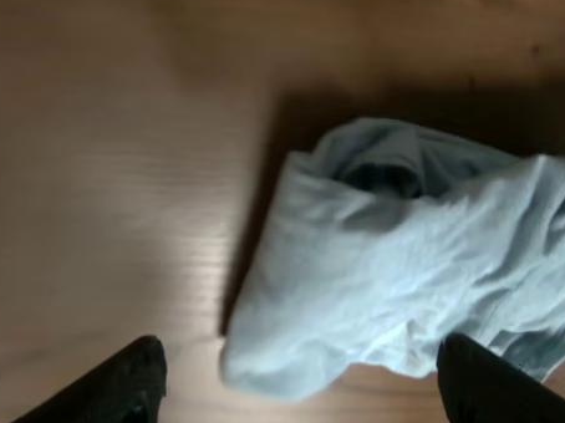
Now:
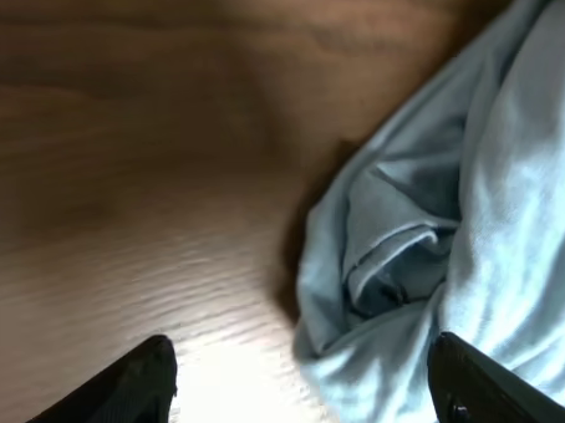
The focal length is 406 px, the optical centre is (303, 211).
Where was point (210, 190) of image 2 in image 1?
[354, 80]
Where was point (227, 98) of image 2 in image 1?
[388, 17]
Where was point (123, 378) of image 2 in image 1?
on the gripper
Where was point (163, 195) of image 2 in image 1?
[324, 74]
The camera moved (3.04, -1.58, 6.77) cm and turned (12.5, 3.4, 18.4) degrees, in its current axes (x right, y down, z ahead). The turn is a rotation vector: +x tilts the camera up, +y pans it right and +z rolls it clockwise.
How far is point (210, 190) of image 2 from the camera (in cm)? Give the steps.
Match in image 1: (354, 80)
Lens distortion: small
Corrected for the turn = (354, 80) rotated by (-12.5, -3.4, -18.4) degrees = (300, 167)
Parallax in x = 300 - 210 = 90 px
Pixels from centre = 300 - 303 = -3 px
Depth = (focal length · move right - pixels from centre · move ahead) / parallax = (406 · 3.04 - (-3) · 6.77) / 90 = (1234.24 - (-20.31)) / 90 = 1254.55 / 90 = 13.9 cm
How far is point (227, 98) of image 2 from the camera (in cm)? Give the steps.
Match in image 1: (388, 17)
Lens distortion: small
Corrected for the turn = (388, 17) rotated by (-12.5, -3.4, -18.4) degrees = (311, 105)
Parallax in x = 311 - 227 = 84 px
Pixels from centre = 311 - 303 = 8 px
Depth = (focal length · move right - pixels from centre · move ahead) / parallax = (406 · 3.04 - 8 · 6.77) / 84 = (1234.24 - 54.16) / 84 = 1180.08 / 84 = 14.0 cm
